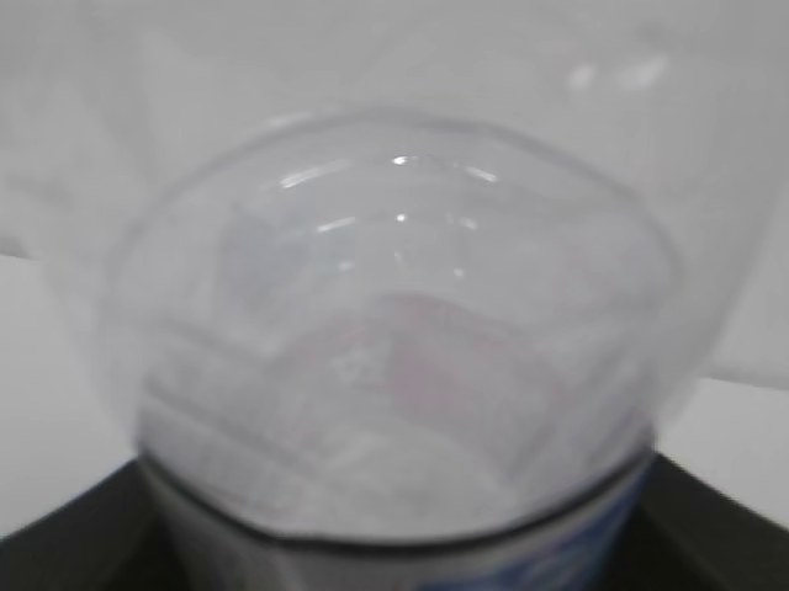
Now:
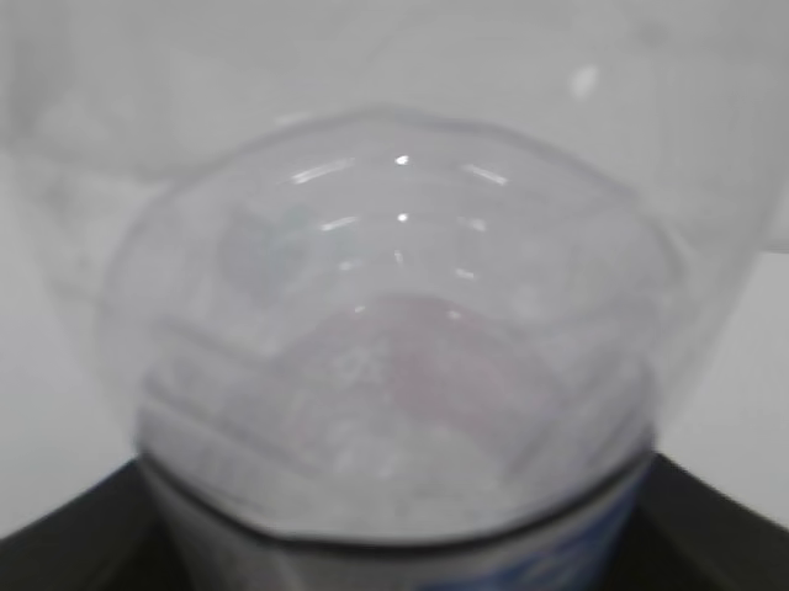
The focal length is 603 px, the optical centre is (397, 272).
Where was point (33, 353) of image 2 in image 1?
[55, 454]
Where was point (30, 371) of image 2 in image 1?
[52, 471]
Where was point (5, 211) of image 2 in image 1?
[34, 309]
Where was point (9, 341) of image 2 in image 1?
[34, 440]
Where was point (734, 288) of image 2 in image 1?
[686, 419]
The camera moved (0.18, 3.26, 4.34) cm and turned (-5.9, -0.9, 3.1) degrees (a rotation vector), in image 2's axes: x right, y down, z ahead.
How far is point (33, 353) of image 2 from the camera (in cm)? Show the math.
Same point in image 1: (55, 454)
Lens distortion: small
Corrected for the turn = (55, 454) rotated by (5.9, 0.9, -3.1) degrees = (85, 404)
Shift in x = 85 − 33 = 52 px
Pixels from centre = 85 − 397 = -312 px
Depth = (focal length × move right − pixels from centre × move ahead) ÷ shift = (603 × 0.18 − (-312) × 4.34) ÷ 52 = (108.54 − (-1354.08)) ÷ 52 = 1462.62 ÷ 52 = 28.1 cm
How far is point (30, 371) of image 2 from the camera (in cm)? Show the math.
Same point in image 1: (52, 471)
Lens distortion: small
Corrected for the turn = (52, 471) rotated by (5.9, 0.9, -3.1) degrees = (83, 420)
Shift in x = 83 − 30 = 53 px
Pixels from centre = 83 − 397 = -314 px
Depth = (focal length × move right − pixels from centre × move ahead) ÷ shift = (603 × 0.18 − (-314) × 4.34) ÷ 53 = (108.54 − (-1362.76)) ÷ 53 = 1471.3 ÷ 53 = 27.8 cm
